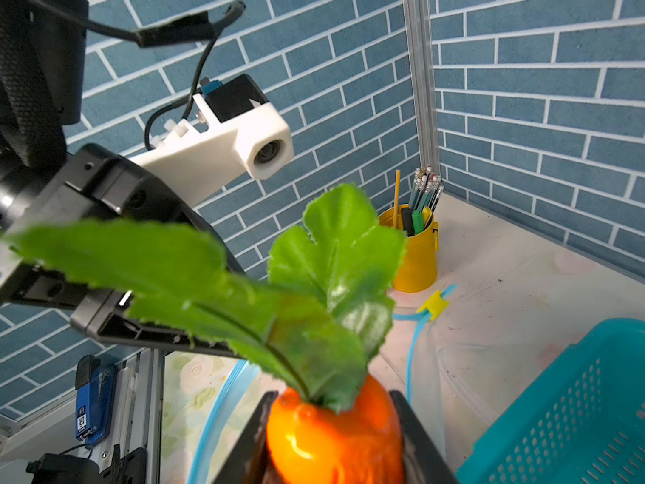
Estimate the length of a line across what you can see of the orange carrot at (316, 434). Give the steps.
Actual span ≈ 3.0 cm
Opposite edges: (267, 438), (400, 428)
Span in the image = √((400 − 267)² + (438 − 428)²) = 133 px
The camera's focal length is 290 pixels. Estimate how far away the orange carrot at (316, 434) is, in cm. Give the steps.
Depth = focal length × actual span ÷ span in the image = 290 × 3.0 ÷ 133 = 6.5 cm
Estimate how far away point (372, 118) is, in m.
0.62
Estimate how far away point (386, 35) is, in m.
0.56
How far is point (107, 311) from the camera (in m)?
0.12
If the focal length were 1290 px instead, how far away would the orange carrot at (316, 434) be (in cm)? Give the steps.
Depth = focal length × actual span ÷ span in the image = 1290 × 3.0 ÷ 133 = 29.1 cm
